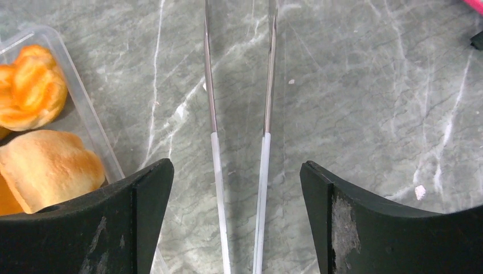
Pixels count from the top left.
Laterally, the croissant at [50, 169] lies away from the gripper tips by 0.12 meters to the left.
